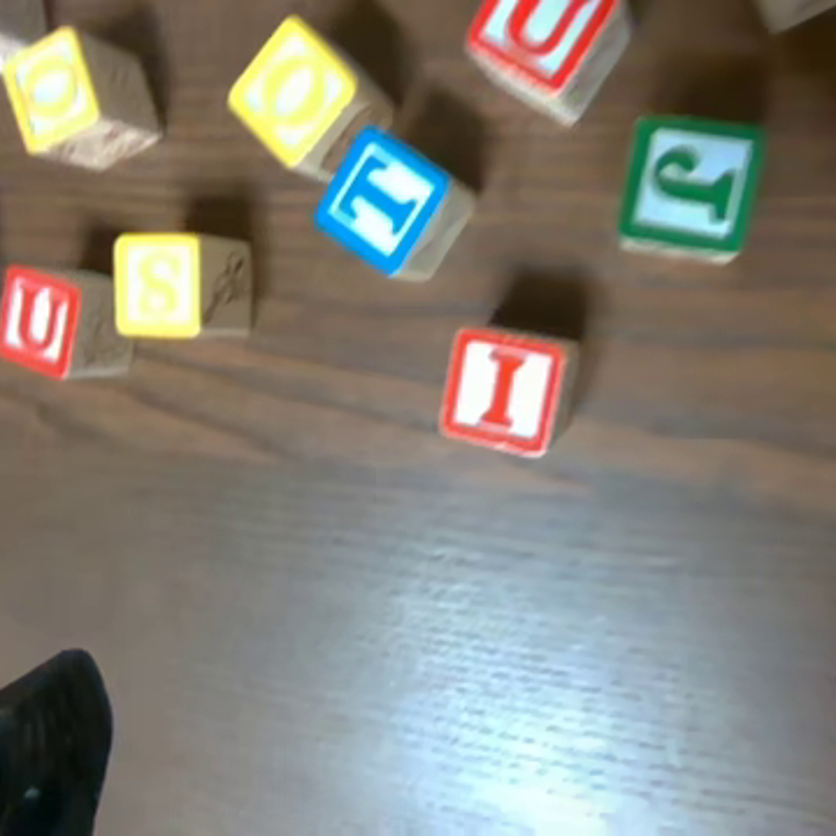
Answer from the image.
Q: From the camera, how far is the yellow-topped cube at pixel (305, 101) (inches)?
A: 8.1 in
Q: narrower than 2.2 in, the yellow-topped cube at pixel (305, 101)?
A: yes
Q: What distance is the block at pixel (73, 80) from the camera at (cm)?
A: 22.7 cm
